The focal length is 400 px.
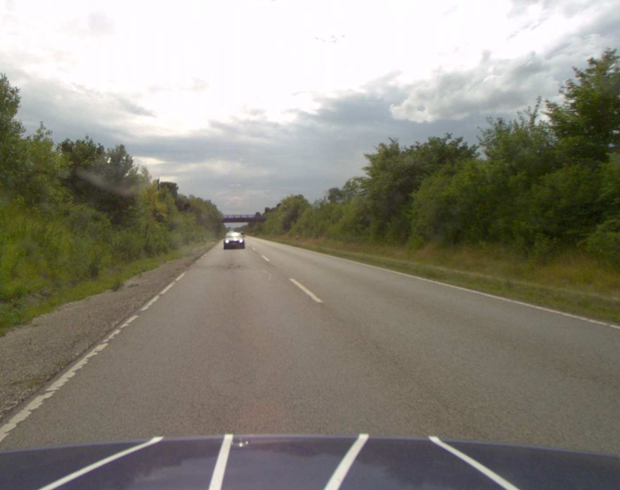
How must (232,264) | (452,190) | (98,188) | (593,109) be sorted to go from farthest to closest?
1. (98,188)
2. (452,190)
3. (232,264)
4. (593,109)

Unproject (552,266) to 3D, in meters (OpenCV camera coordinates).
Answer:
(6.80, 0.59, 13.38)

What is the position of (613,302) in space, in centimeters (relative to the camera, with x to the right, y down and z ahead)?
(648, 124, 1046)

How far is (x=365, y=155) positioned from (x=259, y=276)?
74.5ft

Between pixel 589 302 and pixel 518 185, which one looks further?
pixel 518 185

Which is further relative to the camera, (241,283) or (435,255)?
(435,255)

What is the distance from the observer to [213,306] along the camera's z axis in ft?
28.3

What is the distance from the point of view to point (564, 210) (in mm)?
14159

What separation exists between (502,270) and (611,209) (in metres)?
3.26

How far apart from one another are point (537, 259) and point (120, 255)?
17.3 metres

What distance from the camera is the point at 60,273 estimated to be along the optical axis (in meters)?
12.1

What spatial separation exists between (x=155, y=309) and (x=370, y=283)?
6397 millimetres

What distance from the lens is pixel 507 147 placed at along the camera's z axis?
16.9 metres

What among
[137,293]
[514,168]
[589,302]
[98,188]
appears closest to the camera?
[589,302]

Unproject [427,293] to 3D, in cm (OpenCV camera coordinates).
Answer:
(262, 114, 1031)

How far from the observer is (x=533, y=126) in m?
17.3

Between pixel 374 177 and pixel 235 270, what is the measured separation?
711 inches

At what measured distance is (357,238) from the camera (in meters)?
32.7

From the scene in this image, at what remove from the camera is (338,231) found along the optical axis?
125ft

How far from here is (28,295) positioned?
31.5 feet

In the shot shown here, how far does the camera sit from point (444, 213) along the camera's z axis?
20.5 meters

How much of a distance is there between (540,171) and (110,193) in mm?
22612

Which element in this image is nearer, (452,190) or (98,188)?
(452,190)
